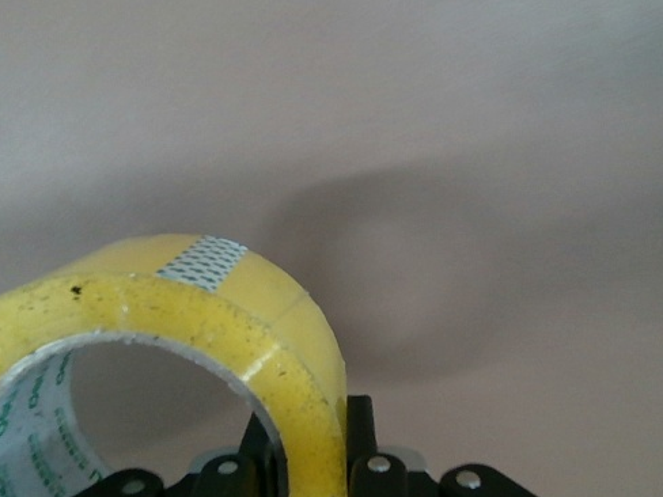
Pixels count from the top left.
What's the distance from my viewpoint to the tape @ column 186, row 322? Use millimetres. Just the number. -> 124
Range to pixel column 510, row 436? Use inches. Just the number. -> 11.3
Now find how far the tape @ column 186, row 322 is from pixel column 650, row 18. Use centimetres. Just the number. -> 24.1
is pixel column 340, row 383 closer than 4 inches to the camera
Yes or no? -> No
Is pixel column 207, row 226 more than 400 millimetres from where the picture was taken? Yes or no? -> No
